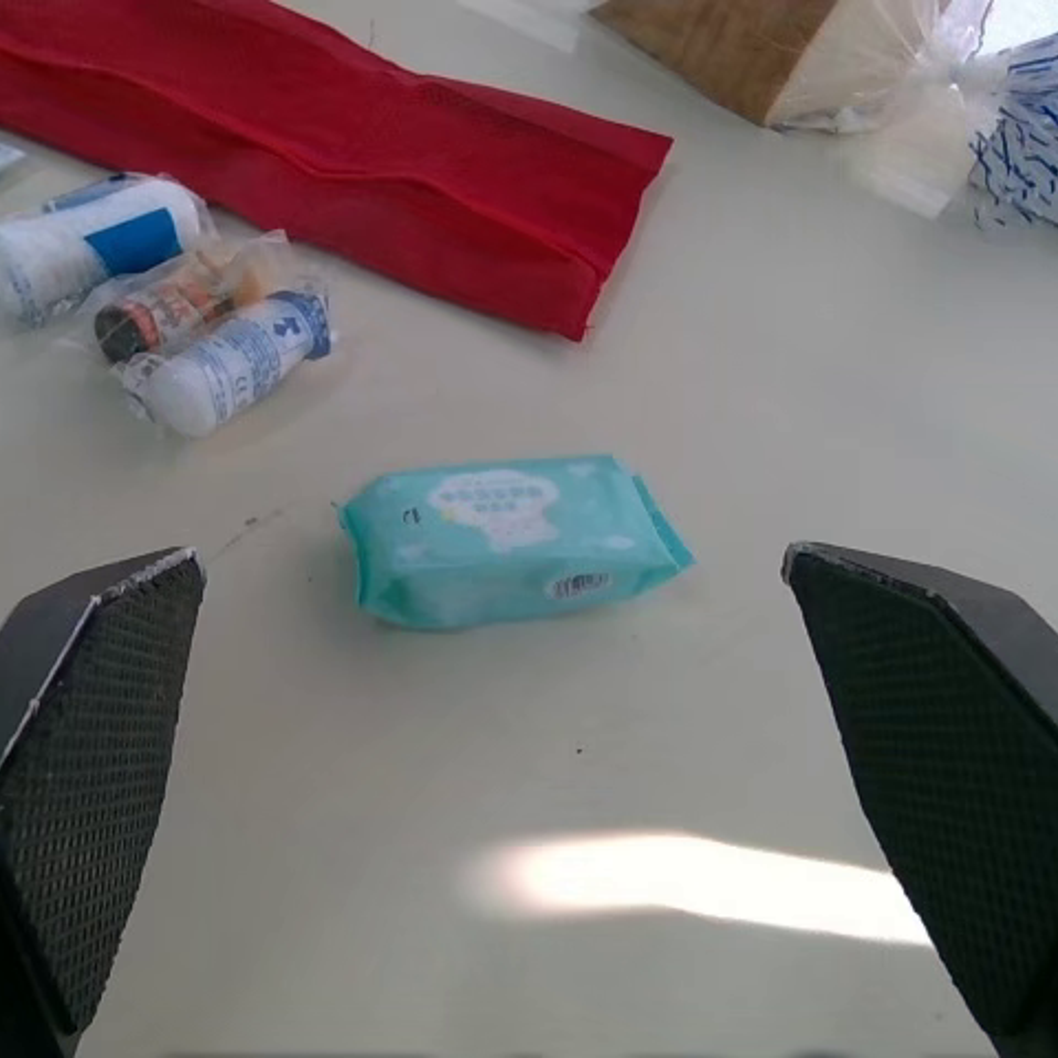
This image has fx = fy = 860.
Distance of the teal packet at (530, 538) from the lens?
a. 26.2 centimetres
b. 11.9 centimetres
a
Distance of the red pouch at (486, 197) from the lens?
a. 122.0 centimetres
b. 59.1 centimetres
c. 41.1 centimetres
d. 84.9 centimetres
c
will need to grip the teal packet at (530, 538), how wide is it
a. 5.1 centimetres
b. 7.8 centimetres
a
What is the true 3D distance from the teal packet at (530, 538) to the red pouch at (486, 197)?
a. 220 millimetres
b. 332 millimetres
a
